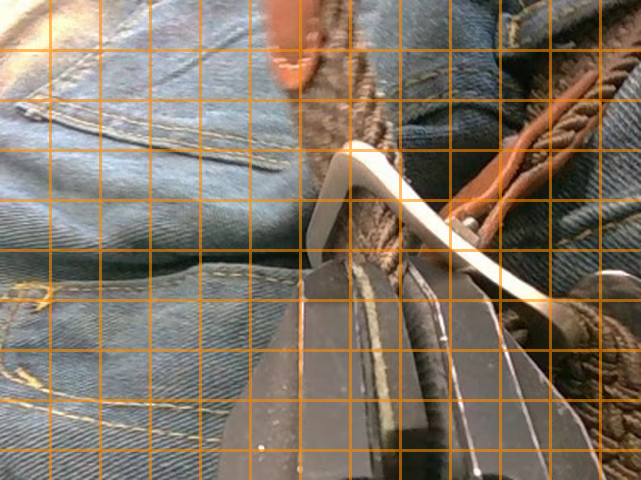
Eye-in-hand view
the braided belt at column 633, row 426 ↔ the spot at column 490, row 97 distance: 8.2 cm
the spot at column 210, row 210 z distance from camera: 16.5 cm
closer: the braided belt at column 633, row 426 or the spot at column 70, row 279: the braided belt at column 633, row 426
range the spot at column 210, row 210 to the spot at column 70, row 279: 4.5 cm
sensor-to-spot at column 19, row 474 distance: 13.4 cm
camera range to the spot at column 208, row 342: 14.2 cm
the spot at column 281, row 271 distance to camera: 14.9 cm
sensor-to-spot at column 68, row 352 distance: 15.4 cm
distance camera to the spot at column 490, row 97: 14.0 cm
